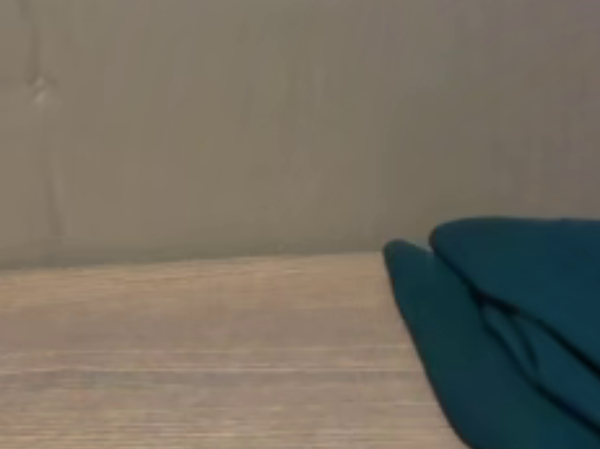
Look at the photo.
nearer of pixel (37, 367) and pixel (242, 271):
pixel (37, 367)
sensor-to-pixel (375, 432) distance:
43.6 centimetres
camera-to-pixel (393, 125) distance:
62.4 centimetres
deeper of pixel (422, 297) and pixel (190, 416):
pixel (422, 297)
